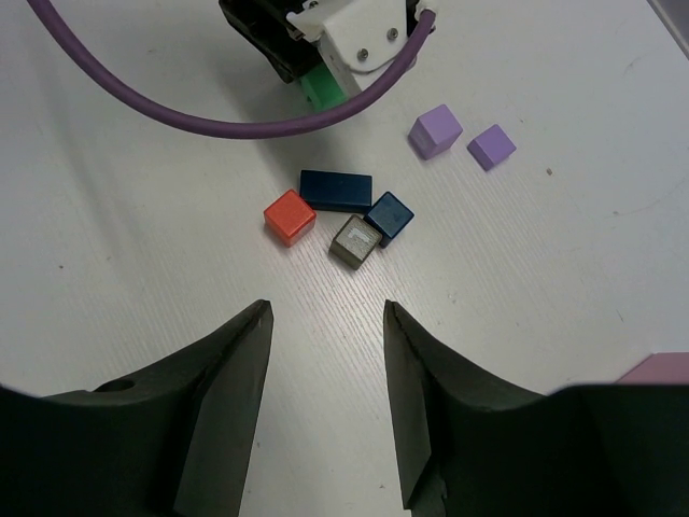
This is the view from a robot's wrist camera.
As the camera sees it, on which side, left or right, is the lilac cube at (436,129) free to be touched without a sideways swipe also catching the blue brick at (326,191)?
Right.
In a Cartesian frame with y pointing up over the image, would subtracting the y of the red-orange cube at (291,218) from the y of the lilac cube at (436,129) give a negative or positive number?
Positive.
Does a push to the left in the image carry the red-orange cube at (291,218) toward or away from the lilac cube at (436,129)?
Away from.
